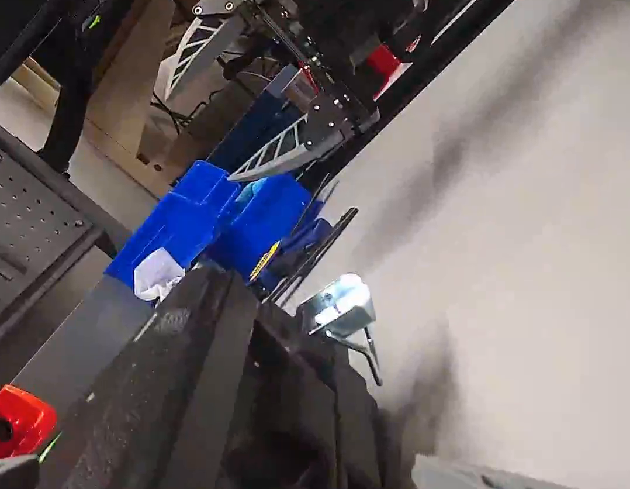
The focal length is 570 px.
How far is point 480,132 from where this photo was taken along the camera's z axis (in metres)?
0.448

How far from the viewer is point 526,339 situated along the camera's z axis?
0.743ft

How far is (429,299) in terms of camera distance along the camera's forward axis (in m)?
0.317

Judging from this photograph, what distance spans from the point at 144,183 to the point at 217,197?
1.605 feet

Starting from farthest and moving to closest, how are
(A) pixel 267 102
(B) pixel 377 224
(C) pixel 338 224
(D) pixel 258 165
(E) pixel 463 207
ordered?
(A) pixel 267 102 > (C) pixel 338 224 > (B) pixel 377 224 > (D) pixel 258 165 > (E) pixel 463 207

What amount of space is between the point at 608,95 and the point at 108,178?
950 millimetres

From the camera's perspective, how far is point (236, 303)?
0.584ft

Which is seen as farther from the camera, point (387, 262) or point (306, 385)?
point (387, 262)

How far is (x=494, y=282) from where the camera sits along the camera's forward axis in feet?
0.905

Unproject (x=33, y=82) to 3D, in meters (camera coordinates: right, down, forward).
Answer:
(-0.491, -0.297, 0.958)

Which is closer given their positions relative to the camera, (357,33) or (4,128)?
(357,33)

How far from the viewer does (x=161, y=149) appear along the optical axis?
3.833 feet

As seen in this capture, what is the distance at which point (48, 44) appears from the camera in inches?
28.84

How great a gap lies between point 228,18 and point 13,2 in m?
0.329

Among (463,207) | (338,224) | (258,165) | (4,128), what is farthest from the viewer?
(4,128)

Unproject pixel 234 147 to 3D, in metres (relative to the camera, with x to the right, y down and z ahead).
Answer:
(-0.138, -0.177, 1.030)

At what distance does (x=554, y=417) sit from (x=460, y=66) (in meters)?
0.551

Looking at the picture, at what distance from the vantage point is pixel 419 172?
49.9cm

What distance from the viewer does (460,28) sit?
76.9cm

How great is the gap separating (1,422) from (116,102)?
804 millimetres

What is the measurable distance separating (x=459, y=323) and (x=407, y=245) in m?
0.131

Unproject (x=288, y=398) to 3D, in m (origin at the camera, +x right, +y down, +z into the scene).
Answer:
(-0.006, 0.044, 0.163)

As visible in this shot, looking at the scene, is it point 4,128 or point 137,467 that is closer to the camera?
point 137,467
